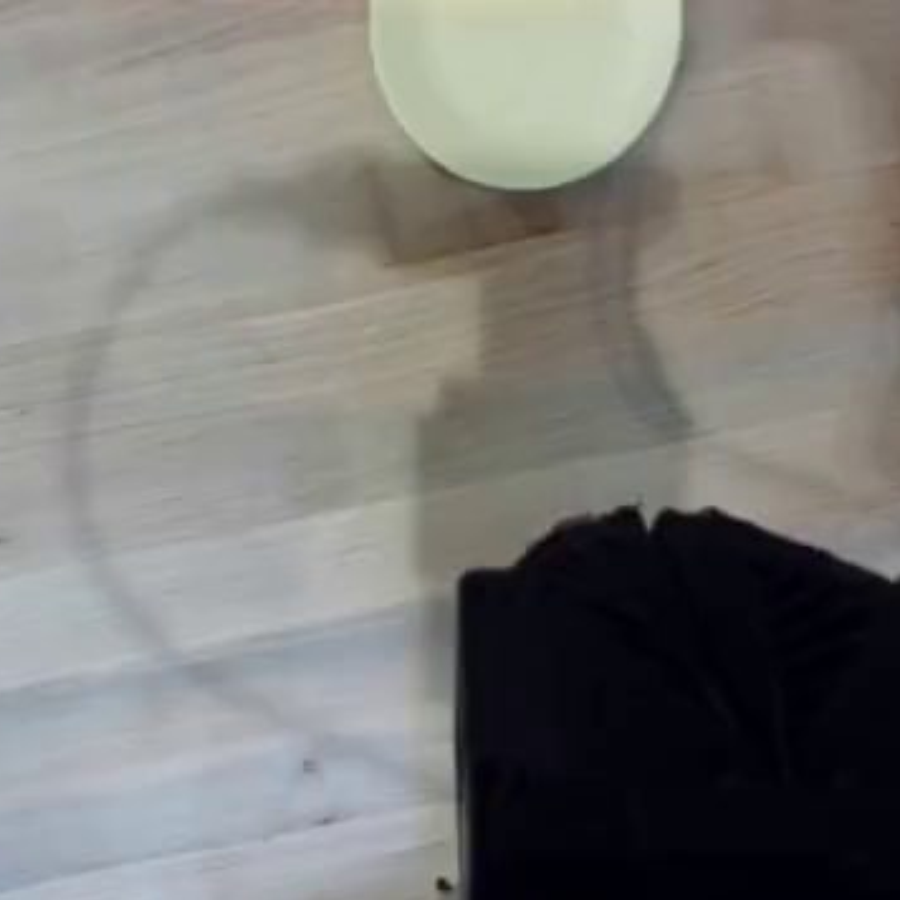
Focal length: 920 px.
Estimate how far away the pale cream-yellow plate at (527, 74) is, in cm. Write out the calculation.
True size ≈ 10.5 cm
Edge pixels: (385, 96), (666, 96)
Apparent size = 666 - 385 = 281 px
Distance from the camera = focal length · true size / apparent size = 920 · 10.5 / 281 = 34.4 cm
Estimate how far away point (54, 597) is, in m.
0.383
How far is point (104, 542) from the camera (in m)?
0.379
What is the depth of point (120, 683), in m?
0.391
